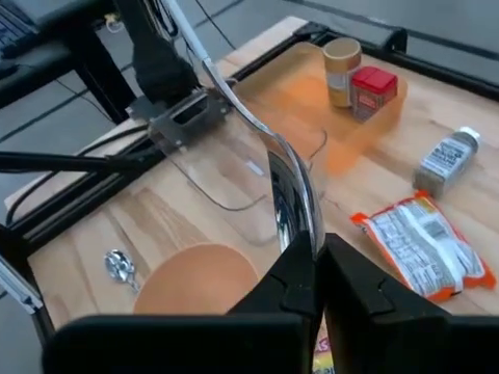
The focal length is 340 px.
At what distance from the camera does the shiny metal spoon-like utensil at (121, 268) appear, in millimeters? 492 mm
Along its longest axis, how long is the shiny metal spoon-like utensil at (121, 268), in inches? 2.3 in
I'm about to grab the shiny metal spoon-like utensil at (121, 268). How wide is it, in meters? 0.037 m
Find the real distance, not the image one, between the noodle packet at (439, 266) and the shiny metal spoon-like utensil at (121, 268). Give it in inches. 16.9 in
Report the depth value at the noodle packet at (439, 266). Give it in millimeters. 375 mm
